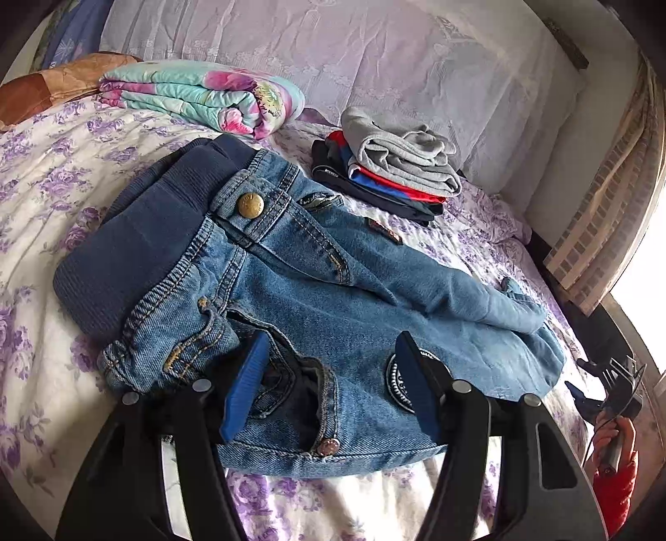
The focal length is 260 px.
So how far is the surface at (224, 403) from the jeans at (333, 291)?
125 millimetres
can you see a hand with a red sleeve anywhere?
yes, at the lower right
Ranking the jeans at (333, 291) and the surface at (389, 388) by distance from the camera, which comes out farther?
the jeans at (333, 291)
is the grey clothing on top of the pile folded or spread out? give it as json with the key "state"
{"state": "folded"}
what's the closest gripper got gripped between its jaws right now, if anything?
nothing gripped
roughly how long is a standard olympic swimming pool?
an olympic swimming pool is 50 metres long.
